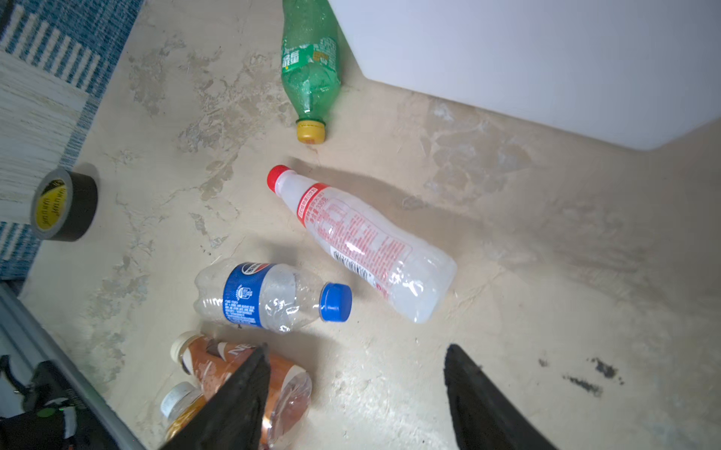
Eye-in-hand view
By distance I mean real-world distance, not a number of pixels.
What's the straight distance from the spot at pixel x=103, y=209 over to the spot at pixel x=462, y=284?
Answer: 523 mm.
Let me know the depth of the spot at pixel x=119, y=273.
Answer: 363 mm.
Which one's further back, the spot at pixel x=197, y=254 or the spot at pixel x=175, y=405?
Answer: The spot at pixel x=197, y=254.
